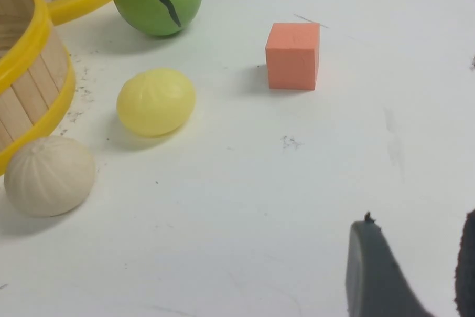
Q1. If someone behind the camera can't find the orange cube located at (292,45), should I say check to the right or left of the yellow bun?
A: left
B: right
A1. B: right

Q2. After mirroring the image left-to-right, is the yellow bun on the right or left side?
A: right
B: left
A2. A: right

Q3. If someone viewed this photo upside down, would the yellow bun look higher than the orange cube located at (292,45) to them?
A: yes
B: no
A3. A: yes

